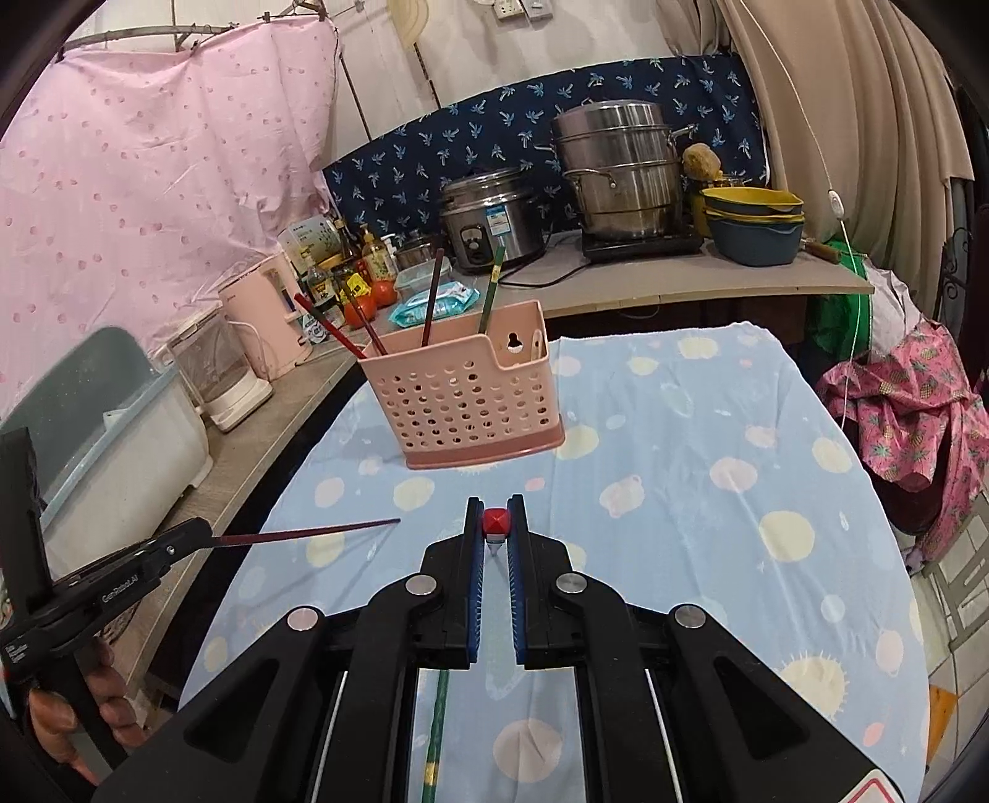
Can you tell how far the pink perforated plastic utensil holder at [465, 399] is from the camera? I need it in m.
about 0.375 meters

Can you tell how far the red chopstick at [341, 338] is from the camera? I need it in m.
about 0.343 meters

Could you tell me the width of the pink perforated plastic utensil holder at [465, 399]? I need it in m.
about 0.177 meters

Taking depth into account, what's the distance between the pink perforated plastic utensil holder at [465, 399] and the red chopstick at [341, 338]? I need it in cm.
about 13.6 centimeters

